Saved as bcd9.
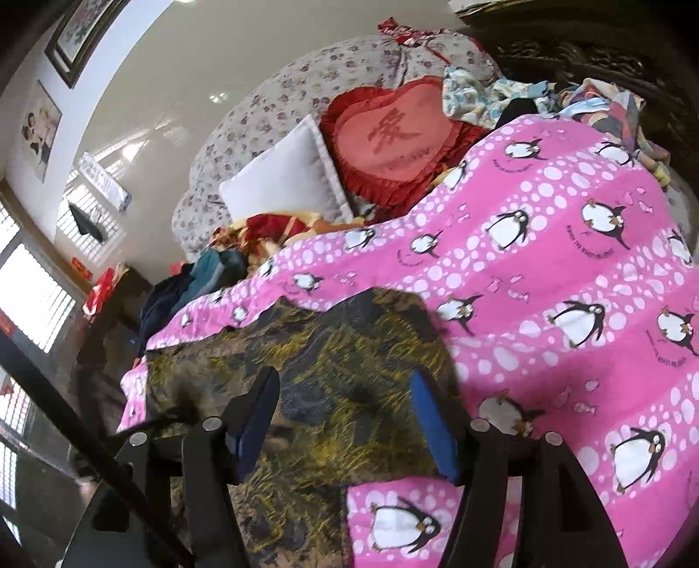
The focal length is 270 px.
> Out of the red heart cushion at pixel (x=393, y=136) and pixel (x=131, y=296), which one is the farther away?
Pixel (x=131, y=296).
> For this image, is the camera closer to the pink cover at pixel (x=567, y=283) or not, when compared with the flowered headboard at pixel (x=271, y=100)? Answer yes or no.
Yes.
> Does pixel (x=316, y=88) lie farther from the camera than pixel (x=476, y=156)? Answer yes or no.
Yes.
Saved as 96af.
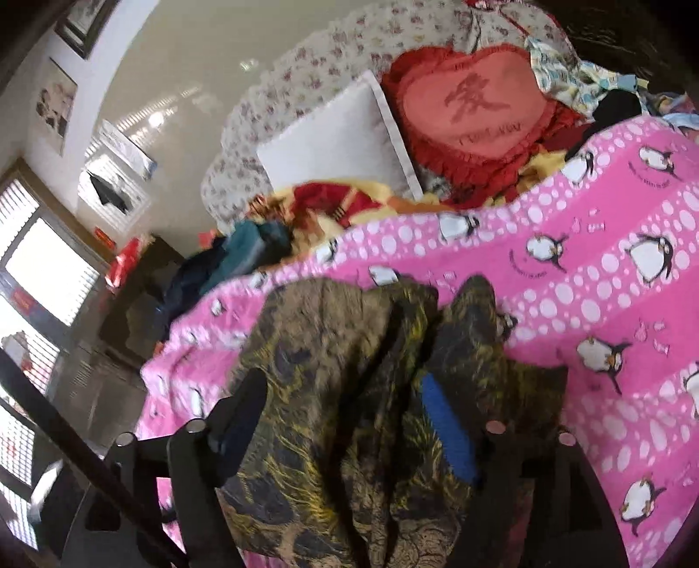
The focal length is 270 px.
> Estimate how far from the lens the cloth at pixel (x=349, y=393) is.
159 millimetres.
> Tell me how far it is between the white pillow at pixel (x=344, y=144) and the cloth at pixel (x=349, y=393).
551 millimetres.
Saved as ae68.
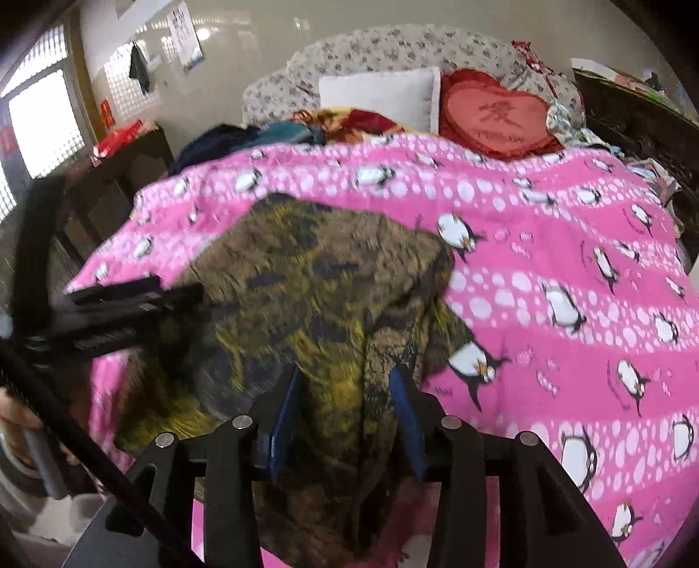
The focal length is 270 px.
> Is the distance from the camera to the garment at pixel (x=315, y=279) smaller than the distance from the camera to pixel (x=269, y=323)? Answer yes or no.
No.
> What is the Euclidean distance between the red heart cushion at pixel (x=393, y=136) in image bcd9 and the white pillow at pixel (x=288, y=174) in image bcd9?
299 millimetres.
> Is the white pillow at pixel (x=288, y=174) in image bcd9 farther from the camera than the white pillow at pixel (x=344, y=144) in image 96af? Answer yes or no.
Yes.
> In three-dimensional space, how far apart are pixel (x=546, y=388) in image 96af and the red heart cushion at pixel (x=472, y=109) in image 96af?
498 millimetres.
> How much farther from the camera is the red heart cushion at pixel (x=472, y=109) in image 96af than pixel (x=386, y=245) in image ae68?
165 millimetres.
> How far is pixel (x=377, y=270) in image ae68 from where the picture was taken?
180 millimetres.
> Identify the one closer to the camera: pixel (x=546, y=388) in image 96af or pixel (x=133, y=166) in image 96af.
Pixel (x=546, y=388) in image 96af.
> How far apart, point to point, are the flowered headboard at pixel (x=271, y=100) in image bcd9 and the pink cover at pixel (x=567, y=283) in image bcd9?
861 millimetres.
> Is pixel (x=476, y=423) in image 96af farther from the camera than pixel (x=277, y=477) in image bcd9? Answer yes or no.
No.
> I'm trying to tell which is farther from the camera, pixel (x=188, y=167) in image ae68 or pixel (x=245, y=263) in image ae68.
Pixel (x=188, y=167) in image ae68.
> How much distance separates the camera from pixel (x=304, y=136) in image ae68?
600 millimetres.
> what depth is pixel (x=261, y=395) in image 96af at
97 millimetres.
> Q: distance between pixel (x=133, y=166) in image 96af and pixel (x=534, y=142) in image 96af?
1850 millimetres.
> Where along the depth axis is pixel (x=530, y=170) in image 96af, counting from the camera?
305 millimetres.
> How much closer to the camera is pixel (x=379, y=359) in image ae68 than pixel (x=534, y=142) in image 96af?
181 millimetres.
